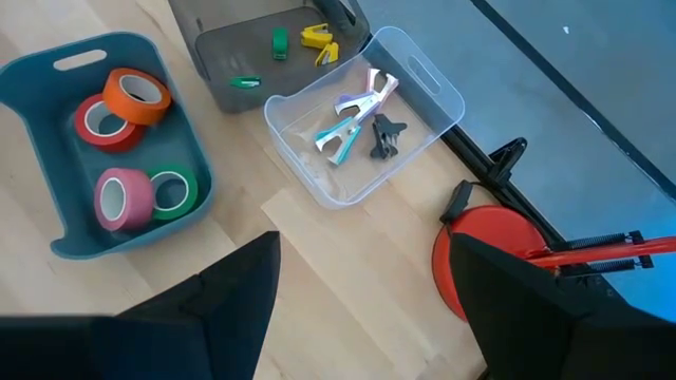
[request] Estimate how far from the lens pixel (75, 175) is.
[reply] 36.1 centimeters
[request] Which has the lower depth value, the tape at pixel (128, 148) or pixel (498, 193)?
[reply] the tape at pixel (128, 148)
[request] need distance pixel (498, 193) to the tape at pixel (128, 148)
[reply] 44.8 centimeters
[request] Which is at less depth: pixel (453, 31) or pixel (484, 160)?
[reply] pixel (484, 160)
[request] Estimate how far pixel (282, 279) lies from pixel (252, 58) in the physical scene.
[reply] 28.2 centimeters
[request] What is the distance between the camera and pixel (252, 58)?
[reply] 44.5 centimeters
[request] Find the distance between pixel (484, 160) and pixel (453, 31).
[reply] 142.7 centimeters
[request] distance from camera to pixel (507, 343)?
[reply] 7.7 centimeters
